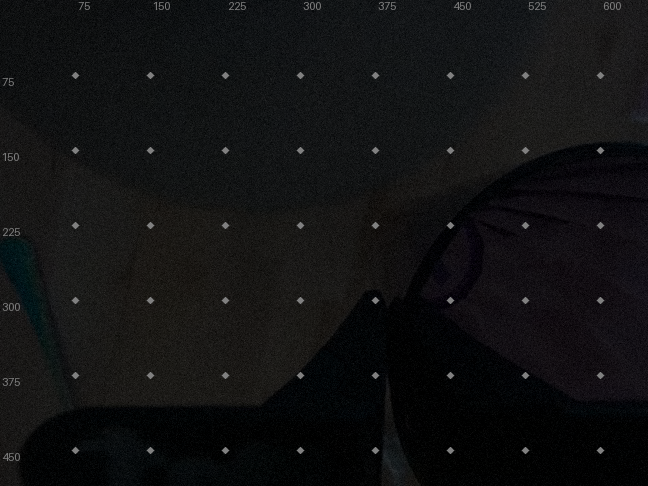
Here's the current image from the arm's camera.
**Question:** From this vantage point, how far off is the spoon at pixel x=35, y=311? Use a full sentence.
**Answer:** Along the camera's viewing axis, the spoon at pixel x=35, y=311 is 27.7 cm out.

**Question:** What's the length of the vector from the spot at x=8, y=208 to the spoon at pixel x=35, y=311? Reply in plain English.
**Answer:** Straight-line distance, the spot at x=8, y=208 to the spoon at pixel x=35, y=311: 6.3 cm.

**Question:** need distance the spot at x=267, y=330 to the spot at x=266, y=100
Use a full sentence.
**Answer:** The Euclidean distance from the spot at x=267, y=330 to the spot at x=266, y=100 measures 14.2 cm.

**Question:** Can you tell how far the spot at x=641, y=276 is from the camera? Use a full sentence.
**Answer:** The camera is separated from the spot at x=641, y=276 by 12.6 cm.

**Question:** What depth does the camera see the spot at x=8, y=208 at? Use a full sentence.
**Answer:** In this image, the depth of the spot at x=8, y=208 is roughly 26.8 cm.

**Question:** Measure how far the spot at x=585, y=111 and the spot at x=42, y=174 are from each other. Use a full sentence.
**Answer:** The 3D distance between the spot at x=585, y=111 and the spot at x=42, y=174 comes to 33.6 cm.

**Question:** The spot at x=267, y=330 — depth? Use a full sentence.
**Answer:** The spot at x=267, y=330 has a depth from the camera of 28.6 cm.

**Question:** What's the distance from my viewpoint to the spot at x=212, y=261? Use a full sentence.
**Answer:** In camera coordinates, the spot at x=212, y=261 has a depth of 27.7 cm.

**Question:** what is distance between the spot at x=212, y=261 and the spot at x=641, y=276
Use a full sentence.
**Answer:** A string stretched from the spot at x=212, y=261 to the spot at x=641, y=276 would measure 22.4 cm.

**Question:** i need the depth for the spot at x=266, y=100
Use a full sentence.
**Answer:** The photo places the spot at x=266, y=100 at a depth of 26.2 cm.

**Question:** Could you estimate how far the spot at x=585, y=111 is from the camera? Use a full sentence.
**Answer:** In camera coordinates, the spot at x=585, y=111 has a depth of 27.0 cm.

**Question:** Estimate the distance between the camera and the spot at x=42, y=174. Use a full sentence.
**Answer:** The spot at x=42, y=174 has a depth from the camera of 26.6 cm.

